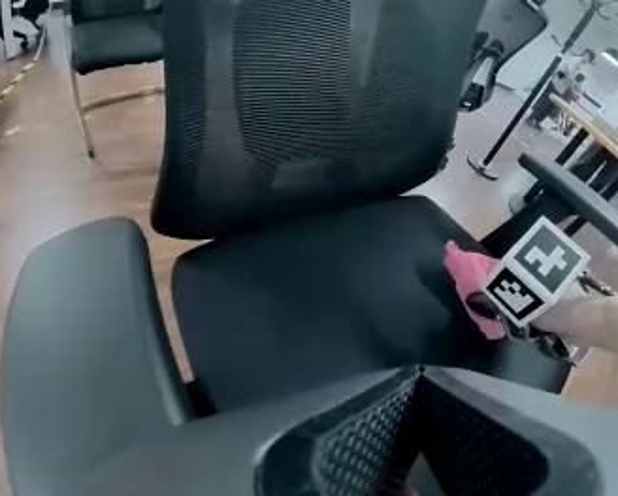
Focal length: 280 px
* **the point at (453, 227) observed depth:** 18.0 inches.
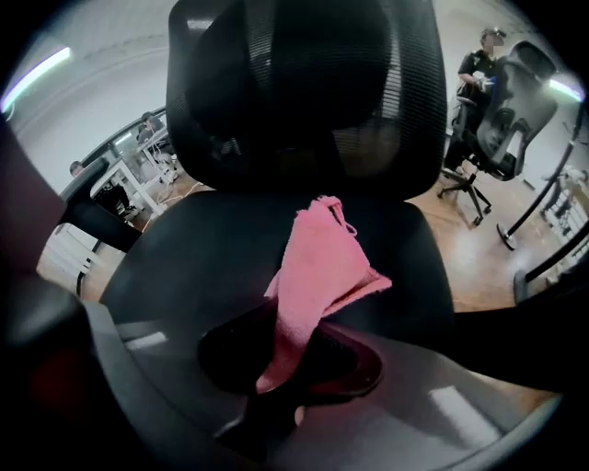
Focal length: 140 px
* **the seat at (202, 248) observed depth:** 6.2 inches.
